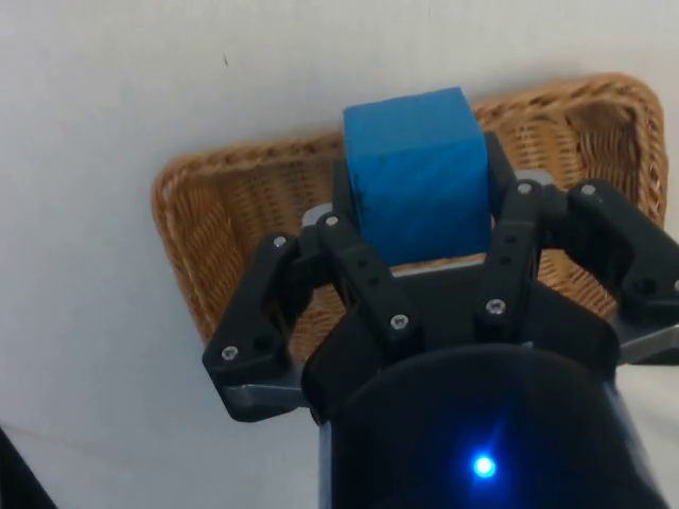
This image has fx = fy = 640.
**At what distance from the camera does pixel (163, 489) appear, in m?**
0.621

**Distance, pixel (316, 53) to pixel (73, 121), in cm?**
16.4

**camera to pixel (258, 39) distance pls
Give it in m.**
0.388

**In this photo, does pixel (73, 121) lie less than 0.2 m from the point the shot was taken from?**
No

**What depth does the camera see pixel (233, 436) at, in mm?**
579

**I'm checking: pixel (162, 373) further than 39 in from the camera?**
No

